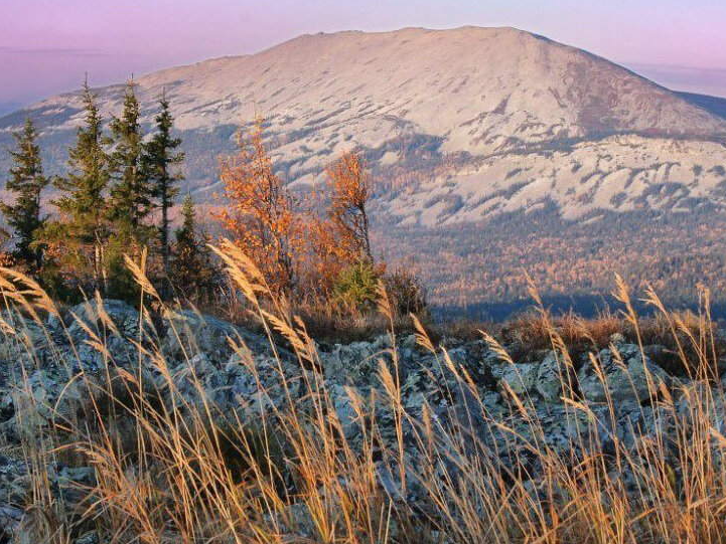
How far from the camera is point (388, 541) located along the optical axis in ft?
12.0

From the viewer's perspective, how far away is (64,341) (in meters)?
9.04

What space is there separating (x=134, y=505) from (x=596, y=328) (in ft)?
23.9

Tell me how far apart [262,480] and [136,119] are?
44583mm

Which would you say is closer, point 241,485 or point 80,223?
point 241,485

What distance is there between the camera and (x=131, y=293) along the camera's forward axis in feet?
82.4

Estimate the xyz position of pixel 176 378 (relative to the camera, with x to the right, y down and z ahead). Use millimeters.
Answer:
(-1543, 889, 6373)

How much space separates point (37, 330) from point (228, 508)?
6077mm

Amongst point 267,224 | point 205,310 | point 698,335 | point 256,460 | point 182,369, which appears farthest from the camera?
point 267,224

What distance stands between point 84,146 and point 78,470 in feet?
135

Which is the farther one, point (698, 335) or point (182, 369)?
point (698, 335)

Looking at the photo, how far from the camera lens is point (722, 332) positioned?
9.38 m

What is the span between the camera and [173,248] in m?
50.9

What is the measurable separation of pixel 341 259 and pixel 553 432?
34.3 metres

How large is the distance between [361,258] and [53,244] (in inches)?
1258

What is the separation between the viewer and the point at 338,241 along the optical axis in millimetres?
41599

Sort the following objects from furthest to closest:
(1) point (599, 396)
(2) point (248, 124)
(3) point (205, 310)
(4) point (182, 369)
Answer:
(2) point (248, 124), (3) point (205, 310), (1) point (599, 396), (4) point (182, 369)

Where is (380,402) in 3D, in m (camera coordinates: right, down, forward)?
(0.17, 1.21, 6.82)

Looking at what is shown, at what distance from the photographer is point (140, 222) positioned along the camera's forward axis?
4351 cm

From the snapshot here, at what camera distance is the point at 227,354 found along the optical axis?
8.49 metres

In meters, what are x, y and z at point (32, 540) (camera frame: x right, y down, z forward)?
(-1.63, 1.34, 3.90)

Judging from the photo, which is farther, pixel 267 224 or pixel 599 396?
pixel 267 224

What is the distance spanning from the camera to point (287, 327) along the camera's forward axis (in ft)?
11.6
